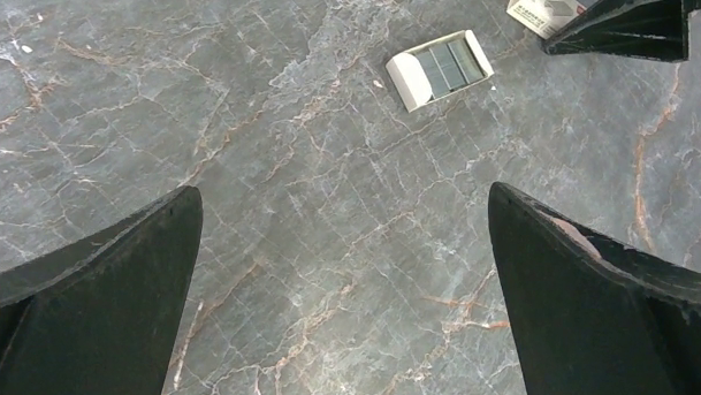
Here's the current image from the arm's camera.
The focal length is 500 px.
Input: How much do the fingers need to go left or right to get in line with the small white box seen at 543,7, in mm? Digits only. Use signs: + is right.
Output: 130
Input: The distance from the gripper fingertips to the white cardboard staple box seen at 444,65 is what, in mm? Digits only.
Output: 150
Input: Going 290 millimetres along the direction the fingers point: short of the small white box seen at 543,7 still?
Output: no
